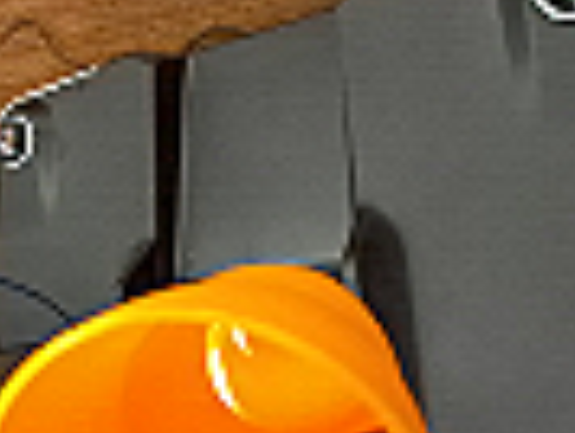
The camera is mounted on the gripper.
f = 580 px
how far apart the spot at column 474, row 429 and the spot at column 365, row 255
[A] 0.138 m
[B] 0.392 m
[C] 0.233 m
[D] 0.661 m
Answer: A
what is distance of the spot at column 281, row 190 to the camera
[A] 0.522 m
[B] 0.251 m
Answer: A
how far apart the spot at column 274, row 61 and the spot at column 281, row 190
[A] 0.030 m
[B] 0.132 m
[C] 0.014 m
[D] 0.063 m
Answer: B
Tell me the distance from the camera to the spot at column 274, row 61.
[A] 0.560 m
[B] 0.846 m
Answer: A
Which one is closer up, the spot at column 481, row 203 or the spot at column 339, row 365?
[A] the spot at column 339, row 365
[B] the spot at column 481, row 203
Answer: A
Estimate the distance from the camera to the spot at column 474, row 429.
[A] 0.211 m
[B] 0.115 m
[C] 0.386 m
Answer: C
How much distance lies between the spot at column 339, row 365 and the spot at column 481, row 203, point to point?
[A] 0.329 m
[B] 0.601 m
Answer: A
